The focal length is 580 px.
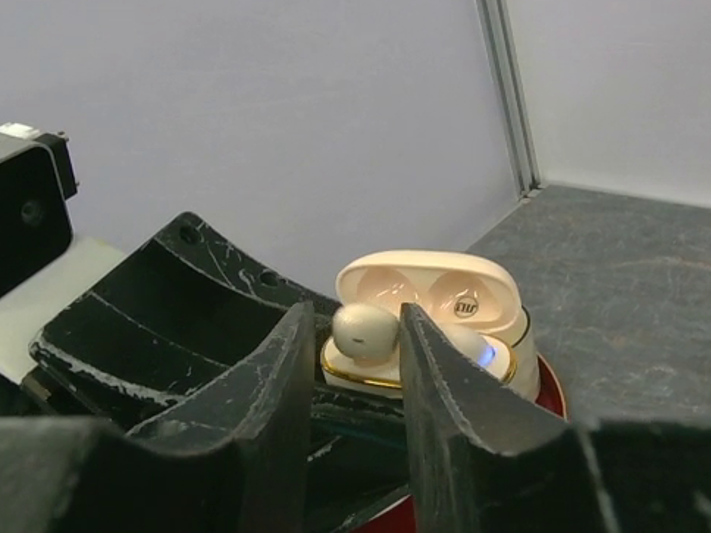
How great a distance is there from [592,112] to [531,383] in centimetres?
46.0

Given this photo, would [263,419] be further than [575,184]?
No

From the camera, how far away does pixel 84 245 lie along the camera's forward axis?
0.660ft

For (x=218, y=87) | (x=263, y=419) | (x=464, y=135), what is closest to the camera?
(x=263, y=419)

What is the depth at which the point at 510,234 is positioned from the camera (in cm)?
81.1

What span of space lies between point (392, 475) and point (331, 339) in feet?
0.131

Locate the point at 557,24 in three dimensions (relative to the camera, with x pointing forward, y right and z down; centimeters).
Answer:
(76.3, 27.7, -33.2)

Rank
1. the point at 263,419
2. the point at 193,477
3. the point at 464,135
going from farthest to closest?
1. the point at 464,135
2. the point at 263,419
3. the point at 193,477

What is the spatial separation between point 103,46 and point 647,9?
0.611 m

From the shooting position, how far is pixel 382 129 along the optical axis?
0.761 metres

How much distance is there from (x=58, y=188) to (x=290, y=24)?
52.5cm

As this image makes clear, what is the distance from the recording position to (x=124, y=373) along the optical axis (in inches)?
6.17

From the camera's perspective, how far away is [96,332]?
6.36 inches

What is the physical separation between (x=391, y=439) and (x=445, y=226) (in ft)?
2.451

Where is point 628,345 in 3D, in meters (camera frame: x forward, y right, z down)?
(0.571, 0.273, 0.079)

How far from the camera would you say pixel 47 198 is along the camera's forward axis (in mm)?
184

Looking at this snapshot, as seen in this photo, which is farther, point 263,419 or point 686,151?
point 686,151

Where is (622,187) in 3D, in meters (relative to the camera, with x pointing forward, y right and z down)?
(0.820, 0.388, -0.116)

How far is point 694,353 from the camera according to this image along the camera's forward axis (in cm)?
53.6

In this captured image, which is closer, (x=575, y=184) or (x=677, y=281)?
(x=677, y=281)

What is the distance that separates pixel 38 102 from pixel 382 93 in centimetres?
40.4

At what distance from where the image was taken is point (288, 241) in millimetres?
716

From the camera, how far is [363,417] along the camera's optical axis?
150 mm
